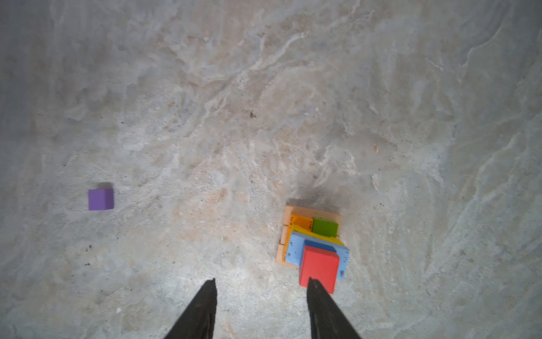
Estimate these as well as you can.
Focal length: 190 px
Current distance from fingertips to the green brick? around 16.4 cm
